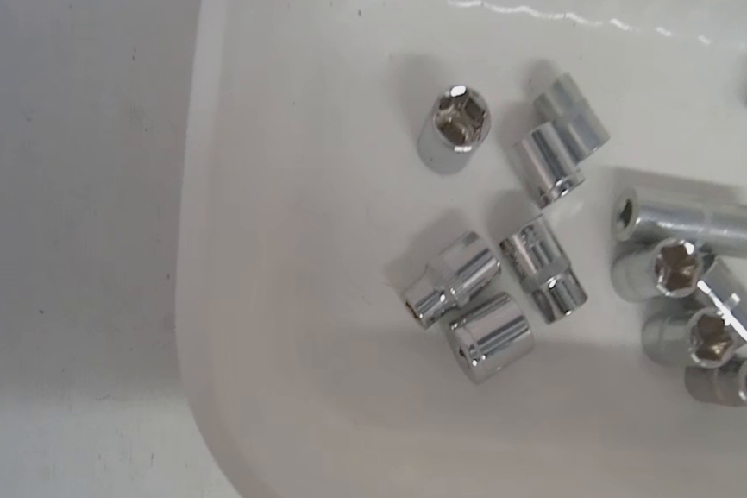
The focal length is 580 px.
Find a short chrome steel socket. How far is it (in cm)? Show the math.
Pixel: (531, 249)
Endpoints: (518, 229), (570, 313)
Span in the image = sqrt((570 - 518)**2 + (313 - 229)**2) = 99 px
Physical span ~ 3.1 cm
Distance = focal length * physical span / span in the image = 580 * 3.1 / 99 = 18.2 cm
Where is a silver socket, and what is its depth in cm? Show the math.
Pixel: (462, 270)
Endpoints: (410, 312), (492, 248)
Span in the image = sqrt((492 - 410)**2 + (312 - 248)**2) = 104 px
Physical span ~ 3.2 cm
Distance = focal length * physical span / span in the image = 580 * 3.2 / 104 = 17.8 cm
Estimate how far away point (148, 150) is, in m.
0.179
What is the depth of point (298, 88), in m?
0.184
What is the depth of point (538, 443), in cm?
18.8
